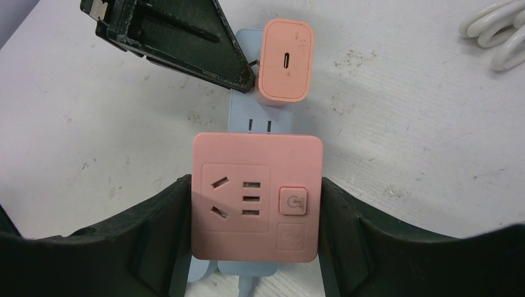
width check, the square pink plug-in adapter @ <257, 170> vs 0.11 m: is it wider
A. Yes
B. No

B

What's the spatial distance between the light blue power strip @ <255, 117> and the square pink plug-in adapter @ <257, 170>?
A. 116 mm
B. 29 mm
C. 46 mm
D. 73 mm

D

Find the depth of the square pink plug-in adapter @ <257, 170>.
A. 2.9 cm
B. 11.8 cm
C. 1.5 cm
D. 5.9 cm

B

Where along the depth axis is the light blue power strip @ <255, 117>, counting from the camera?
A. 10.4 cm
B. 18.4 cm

B

